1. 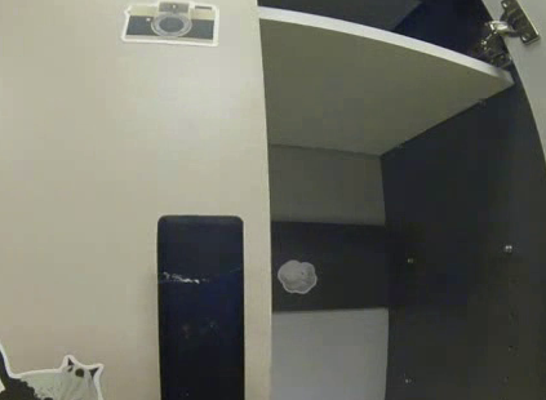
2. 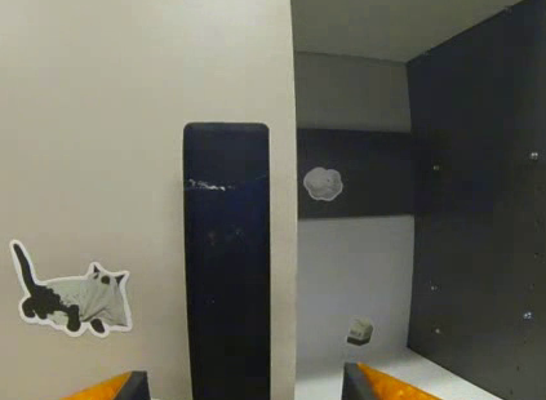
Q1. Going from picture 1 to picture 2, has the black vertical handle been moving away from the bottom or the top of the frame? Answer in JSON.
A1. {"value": "the bottom"}

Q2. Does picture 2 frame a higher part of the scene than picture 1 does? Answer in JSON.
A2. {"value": "no"}

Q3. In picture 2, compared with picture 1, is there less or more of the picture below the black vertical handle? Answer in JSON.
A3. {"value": "more"}

